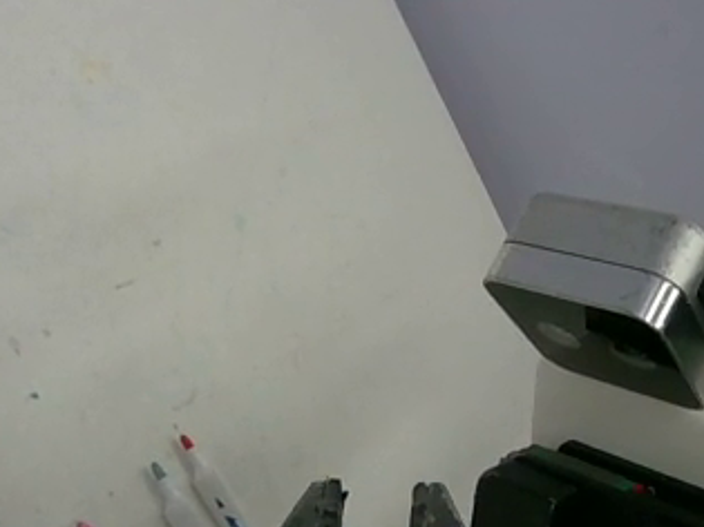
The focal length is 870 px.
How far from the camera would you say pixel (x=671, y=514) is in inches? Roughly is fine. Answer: Somewhere near 7in.
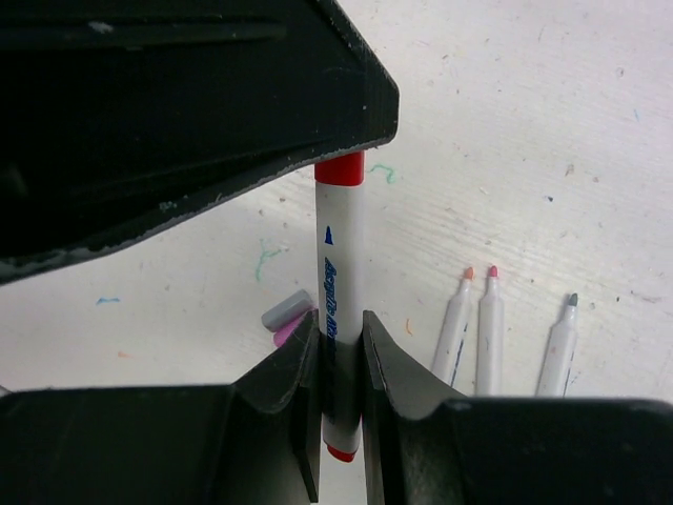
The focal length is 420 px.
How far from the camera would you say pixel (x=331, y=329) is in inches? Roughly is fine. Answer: Somewhere near 5in.
